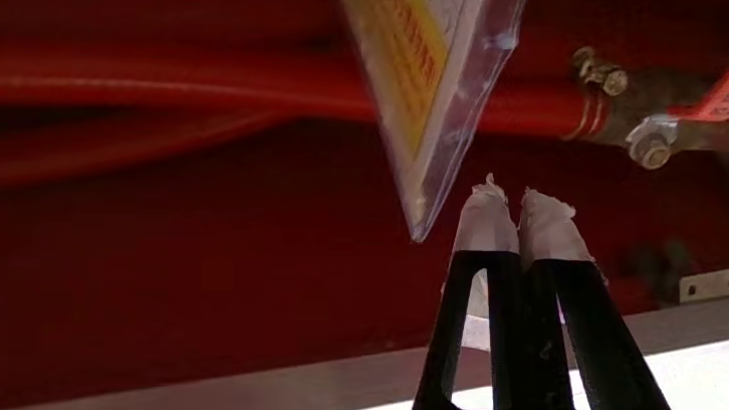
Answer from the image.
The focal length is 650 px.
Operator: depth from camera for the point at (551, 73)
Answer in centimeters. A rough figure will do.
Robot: Maybe 26 centimeters.
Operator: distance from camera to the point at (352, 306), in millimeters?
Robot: About 283 millimeters from the camera.
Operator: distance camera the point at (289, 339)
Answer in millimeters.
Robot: I'd say 268 millimeters.
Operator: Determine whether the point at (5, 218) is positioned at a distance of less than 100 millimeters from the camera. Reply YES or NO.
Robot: NO
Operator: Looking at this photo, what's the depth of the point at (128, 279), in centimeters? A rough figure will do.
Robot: I'd say 27 centimeters.
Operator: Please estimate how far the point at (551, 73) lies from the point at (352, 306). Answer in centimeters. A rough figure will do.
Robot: Approximately 13 centimeters.
